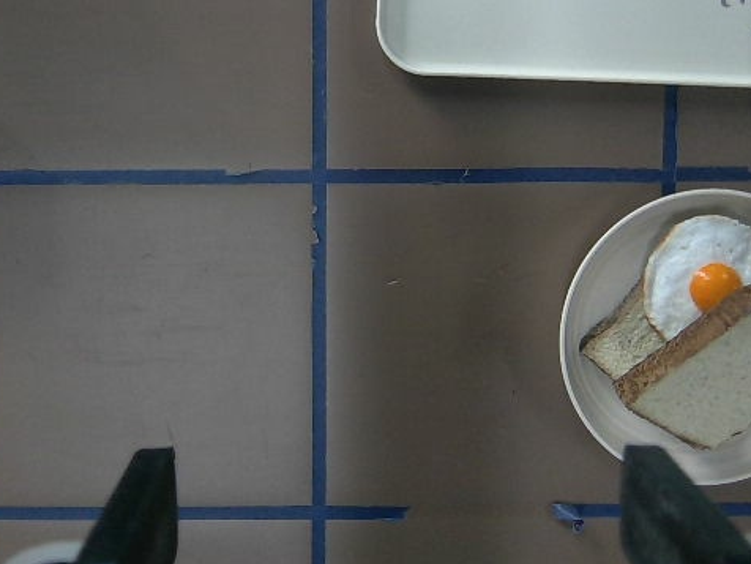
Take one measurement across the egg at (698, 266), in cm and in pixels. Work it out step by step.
True span ≈ 5.5 cm
Endpoints: (674, 228), (719, 300)
Span in pixels = sqrt((719 - 674)^2 + (300 - 228)^2) = 85 px
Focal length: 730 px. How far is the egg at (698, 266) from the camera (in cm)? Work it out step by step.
Depth = focal length * true span / span in pixels = 730 * 5.5 / 85 = 47.2 cm
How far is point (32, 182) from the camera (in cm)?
50.6
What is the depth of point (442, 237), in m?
0.508
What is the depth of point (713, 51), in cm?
49.8
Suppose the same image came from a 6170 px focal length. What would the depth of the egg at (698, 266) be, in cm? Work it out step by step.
Depth = focal length * true span / span in pixels = 6170 * 5.5 / 85 = 399.2 cm
